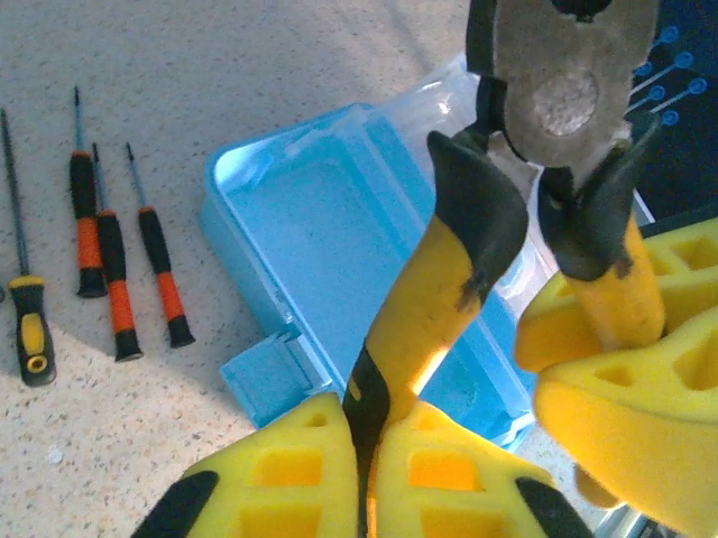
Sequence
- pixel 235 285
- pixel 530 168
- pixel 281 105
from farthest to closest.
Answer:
pixel 281 105, pixel 235 285, pixel 530 168

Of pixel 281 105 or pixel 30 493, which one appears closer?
pixel 30 493

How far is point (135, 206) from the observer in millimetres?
291

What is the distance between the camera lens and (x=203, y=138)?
0.330m

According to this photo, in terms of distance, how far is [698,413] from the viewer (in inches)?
2.67

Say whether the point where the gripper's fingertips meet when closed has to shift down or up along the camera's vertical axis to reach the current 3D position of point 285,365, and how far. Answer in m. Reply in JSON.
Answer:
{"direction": "down", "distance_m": 0.027}

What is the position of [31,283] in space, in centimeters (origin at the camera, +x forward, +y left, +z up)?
(24.1, 18.3, -0.8)

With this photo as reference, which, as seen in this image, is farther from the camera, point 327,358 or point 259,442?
point 327,358

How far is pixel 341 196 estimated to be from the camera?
37.4cm

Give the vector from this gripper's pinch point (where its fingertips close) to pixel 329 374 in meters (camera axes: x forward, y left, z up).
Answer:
(0.156, 0.018, -0.026)

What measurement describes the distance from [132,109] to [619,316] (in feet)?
1.096

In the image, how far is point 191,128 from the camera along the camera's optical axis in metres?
0.327

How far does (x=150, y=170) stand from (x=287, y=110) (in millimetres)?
130

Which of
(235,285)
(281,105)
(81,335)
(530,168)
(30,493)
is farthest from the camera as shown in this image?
(281,105)

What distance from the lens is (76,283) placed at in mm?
262

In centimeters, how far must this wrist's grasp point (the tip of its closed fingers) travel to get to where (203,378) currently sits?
21.7

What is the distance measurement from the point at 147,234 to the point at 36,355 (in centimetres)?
9.2

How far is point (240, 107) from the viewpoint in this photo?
355mm

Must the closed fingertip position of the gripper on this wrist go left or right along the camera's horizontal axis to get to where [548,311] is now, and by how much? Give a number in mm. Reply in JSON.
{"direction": "right", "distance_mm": 40}

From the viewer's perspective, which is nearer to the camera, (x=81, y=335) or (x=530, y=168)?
(x=530, y=168)

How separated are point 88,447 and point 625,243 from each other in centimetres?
27.9

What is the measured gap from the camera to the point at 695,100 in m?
0.534

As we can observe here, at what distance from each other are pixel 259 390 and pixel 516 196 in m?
0.237

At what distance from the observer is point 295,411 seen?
0.083 metres

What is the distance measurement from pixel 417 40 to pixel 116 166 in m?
0.361

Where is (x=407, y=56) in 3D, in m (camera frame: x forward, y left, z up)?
(0.477, -0.054, 0.232)

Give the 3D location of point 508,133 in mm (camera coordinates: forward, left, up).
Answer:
(62, -21, 19)
